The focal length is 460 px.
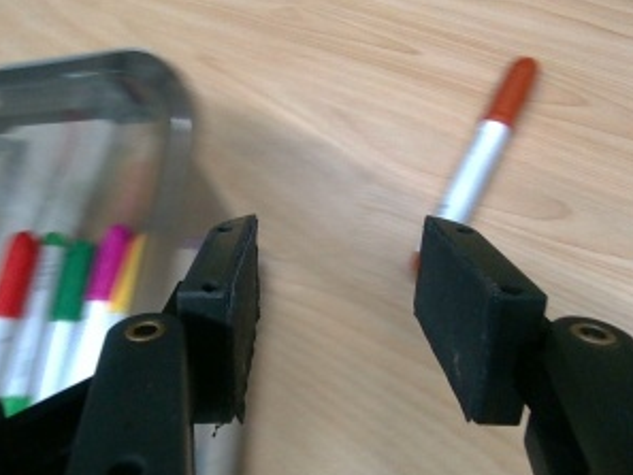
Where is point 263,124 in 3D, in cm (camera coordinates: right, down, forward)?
(-3.4, -7.2, 29.4)

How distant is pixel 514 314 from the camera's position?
0.073 metres

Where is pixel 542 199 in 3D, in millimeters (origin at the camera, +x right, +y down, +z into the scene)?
(113, -19, 238)

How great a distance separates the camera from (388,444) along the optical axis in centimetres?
21.1

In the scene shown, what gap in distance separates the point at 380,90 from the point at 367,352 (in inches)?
6.18

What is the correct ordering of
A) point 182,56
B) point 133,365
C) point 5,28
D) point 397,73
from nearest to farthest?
point 133,365 < point 397,73 < point 182,56 < point 5,28

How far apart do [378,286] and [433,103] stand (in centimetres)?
11.4

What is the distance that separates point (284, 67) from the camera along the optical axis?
0.308 m

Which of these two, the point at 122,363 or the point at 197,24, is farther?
the point at 197,24

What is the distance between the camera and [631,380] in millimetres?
61

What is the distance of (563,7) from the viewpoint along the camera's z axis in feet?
0.908

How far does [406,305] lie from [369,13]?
0.652ft

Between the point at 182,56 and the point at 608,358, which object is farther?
the point at 182,56

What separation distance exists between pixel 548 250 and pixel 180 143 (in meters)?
0.180

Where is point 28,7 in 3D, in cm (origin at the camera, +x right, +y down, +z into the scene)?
(-26.2, -21.0, 40.4)

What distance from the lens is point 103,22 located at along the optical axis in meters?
0.371

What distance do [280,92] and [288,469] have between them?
0.221m

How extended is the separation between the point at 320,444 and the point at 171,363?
0.176 metres

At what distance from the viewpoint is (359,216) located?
0.840 ft

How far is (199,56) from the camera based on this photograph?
1.084 ft

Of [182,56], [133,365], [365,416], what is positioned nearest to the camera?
[133,365]

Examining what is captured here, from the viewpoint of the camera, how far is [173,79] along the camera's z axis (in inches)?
5.99
